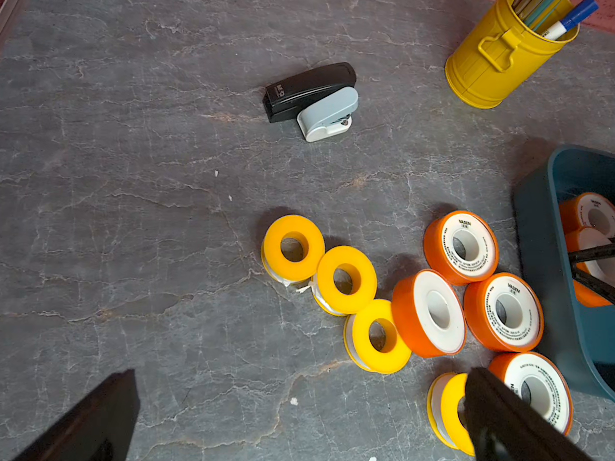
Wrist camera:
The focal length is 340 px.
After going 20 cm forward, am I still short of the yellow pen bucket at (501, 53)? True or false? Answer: True
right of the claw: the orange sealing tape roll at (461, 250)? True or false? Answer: True
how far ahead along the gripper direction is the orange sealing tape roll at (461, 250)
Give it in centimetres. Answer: Approximately 25.0 cm
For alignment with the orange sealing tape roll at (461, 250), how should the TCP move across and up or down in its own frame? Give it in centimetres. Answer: Right 18.2 cm / down 13.6 cm
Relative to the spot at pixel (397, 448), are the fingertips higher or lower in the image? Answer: Higher
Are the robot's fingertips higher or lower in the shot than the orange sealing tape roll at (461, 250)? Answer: Lower
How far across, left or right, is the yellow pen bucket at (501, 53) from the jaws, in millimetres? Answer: Right 233 mm
